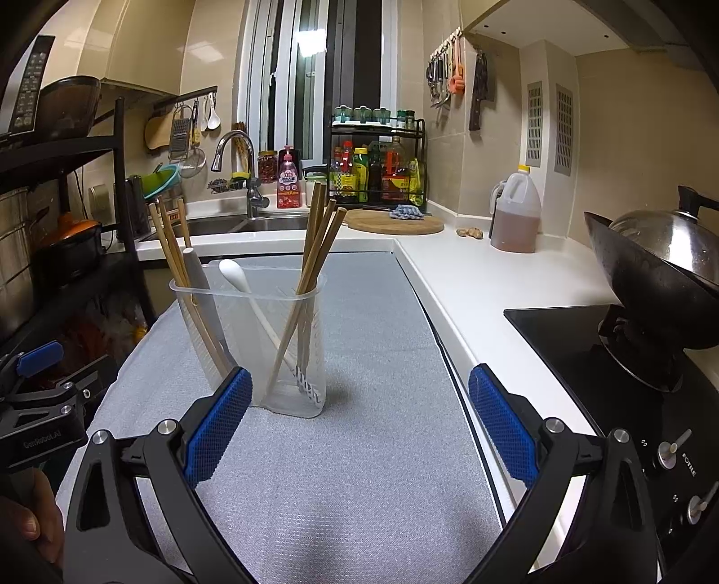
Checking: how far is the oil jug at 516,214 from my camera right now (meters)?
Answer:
Looks like 0.63m.
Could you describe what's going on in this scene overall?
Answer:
This is a kitchen seen from behind a pair of gripper fingers with blue pads. A clear plastic container of utensils stands on a grey surface in front, with a sink, a window and a rack of bottles behind it. A pale counter runs along the right side to a black stove with a covered wok.
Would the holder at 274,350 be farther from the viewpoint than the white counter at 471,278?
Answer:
no
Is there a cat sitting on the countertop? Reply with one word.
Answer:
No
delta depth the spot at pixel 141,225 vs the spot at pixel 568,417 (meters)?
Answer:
It's 0.60m deeper.
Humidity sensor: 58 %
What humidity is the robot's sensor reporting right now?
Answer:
The humidity sensor is reporting 58 %.
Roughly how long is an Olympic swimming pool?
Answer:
50 metres
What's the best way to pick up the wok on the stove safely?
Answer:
Check that it isn't hot, then grip it firmly by its handle and keep it level so the lid doesn't slide off.
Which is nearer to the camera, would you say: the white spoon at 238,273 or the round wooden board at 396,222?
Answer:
The white spoon is the nearer one.
